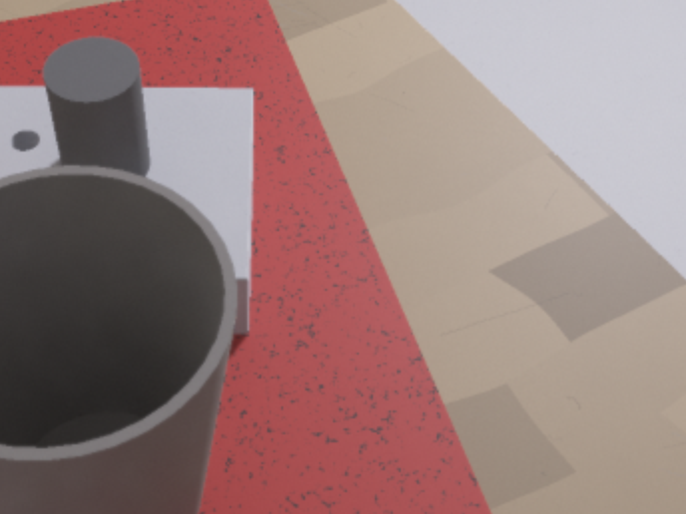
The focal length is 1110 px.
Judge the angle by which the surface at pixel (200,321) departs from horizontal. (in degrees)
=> 83 degrees
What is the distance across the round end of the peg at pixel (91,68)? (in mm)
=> 31 millimetres
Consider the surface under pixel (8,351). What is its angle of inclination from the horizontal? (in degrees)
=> 83 degrees
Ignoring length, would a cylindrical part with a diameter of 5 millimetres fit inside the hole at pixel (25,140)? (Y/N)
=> Y
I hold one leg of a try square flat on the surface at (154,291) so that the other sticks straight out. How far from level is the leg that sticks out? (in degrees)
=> 7 degrees
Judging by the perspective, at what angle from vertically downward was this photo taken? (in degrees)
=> 39 degrees
